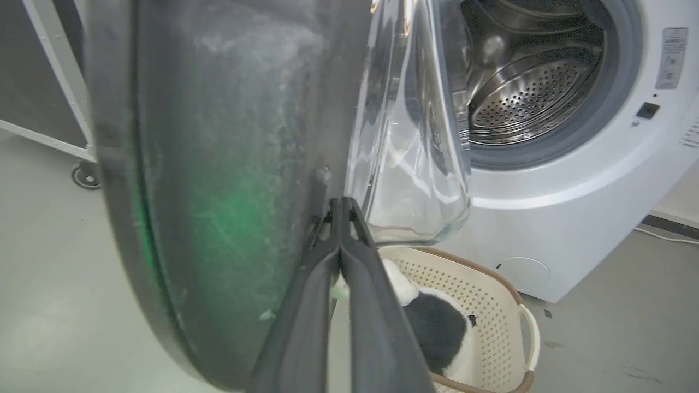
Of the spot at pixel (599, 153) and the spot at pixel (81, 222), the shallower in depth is the spot at pixel (599, 153).
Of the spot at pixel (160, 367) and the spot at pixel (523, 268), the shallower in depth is the spot at pixel (160, 367).
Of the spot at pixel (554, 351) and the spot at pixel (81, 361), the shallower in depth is the spot at pixel (81, 361).
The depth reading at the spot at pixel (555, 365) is 533 mm.
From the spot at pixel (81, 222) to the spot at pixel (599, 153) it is 1241 mm.
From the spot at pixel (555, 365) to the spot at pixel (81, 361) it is 940 mm.
